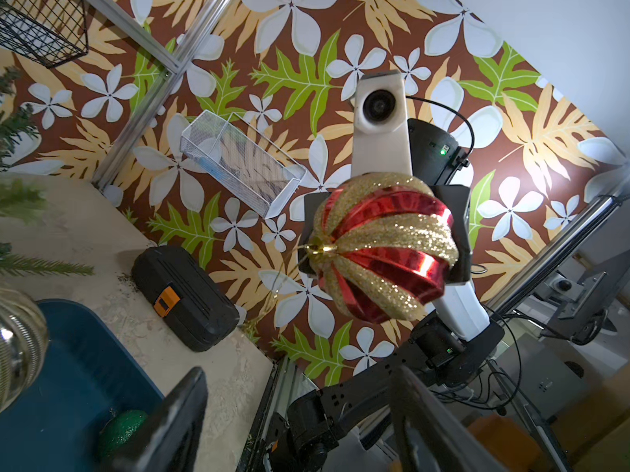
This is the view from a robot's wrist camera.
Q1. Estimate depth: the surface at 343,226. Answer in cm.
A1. 12.1 cm

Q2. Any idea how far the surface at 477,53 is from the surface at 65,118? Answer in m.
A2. 0.968 m

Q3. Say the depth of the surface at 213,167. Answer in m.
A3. 0.636 m

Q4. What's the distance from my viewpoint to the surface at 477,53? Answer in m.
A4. 0.650 m

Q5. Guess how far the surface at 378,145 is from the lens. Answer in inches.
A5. 7.7 in

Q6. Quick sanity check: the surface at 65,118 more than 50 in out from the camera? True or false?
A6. false

